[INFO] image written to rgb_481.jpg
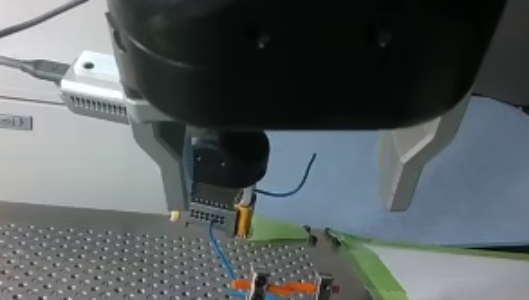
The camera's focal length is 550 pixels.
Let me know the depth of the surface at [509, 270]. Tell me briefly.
69.6 centimeters from the camera.
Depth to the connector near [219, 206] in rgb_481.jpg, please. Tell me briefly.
Somewhere near 41.7 centimeters.
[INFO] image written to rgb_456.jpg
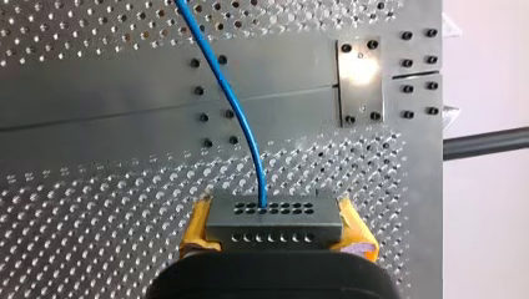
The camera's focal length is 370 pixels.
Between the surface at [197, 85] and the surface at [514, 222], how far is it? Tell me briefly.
Close to 47.6 centimeters.
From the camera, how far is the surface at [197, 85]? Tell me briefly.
Its depth is about 42.2 centimeters.
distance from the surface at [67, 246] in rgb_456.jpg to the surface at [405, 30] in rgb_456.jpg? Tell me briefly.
The distance is about 47.0 centimeters.
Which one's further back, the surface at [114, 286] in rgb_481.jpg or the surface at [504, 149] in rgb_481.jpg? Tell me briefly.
That would be the surface at [504, 149] in rgb_481.jpg.
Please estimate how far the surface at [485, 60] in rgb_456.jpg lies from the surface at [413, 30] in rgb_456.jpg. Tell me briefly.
They're about 12.1 centimeters apart.
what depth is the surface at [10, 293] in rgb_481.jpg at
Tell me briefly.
That's 44.9 centimeters.
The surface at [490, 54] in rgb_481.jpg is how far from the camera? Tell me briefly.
I'd estimate 113.3 centimeters.
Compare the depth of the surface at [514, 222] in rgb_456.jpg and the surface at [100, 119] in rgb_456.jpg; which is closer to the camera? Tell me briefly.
Looks like the surface at [100, 119] in rgb_456.jpg.
